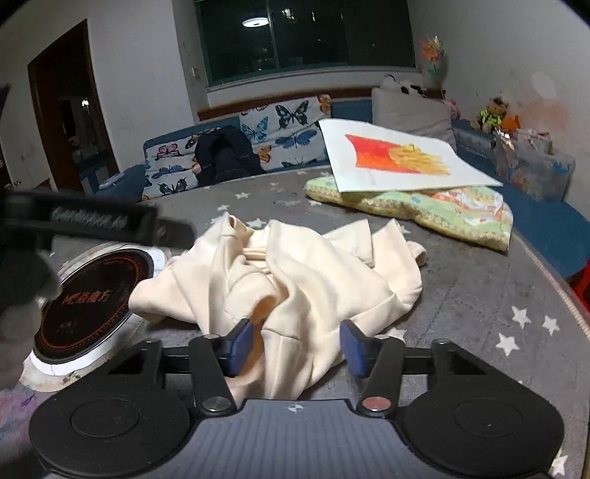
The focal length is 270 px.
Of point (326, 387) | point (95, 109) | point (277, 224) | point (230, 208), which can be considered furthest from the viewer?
point (95, 109)

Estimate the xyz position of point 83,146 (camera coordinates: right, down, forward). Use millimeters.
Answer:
(-2979, -1576, 2665)

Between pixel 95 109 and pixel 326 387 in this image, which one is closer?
pixel 326 387

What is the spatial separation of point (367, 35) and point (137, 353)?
2870 mm

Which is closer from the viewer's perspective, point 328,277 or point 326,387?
point 326,387

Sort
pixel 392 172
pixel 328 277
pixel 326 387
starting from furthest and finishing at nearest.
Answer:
pixel 392 172 > pixel 328 277 > pixel 326 387

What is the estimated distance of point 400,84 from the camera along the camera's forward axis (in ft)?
5.049

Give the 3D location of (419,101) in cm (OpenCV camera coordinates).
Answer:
(81.1, -107.1, 149.1)

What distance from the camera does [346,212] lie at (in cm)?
36.9

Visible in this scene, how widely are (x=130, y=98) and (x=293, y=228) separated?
2.171 metres

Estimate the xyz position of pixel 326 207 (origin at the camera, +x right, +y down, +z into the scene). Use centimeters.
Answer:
(4.0, -7.5, 38.9)

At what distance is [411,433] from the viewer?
0.146 ft

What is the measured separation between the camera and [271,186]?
0.490 m

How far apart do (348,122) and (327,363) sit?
430 mm

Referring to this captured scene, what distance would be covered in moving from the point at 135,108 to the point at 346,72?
5.848 feet

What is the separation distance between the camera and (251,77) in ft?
6.734

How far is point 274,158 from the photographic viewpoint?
1597 mm

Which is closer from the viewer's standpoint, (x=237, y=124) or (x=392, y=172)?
(x=392, y=172)

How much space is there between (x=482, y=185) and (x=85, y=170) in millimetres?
3578

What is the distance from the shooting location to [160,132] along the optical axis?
5.698ft

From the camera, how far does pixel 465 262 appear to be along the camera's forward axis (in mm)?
251

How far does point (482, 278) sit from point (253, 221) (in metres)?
0.303

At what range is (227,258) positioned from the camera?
0.683 feet
